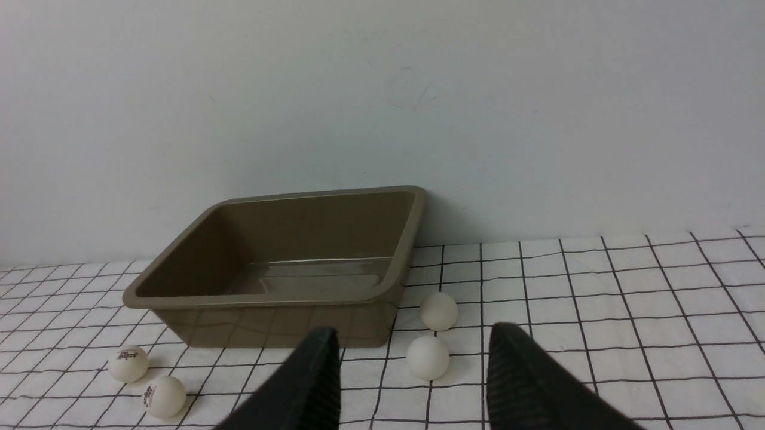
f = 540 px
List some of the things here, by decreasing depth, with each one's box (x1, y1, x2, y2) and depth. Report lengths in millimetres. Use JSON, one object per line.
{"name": "brown plastic bin", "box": [123, 186, 426, 347], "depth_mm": 724}
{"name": "white ball", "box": [107, 345, 149, 383], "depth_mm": 571}
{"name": "white ball", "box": [420, 292, 458, 331], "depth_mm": 549}
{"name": "white ball", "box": [142, 376, 186, 419], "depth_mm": 513}
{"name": "white ball", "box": [406, 336, 449, 381], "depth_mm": 490}

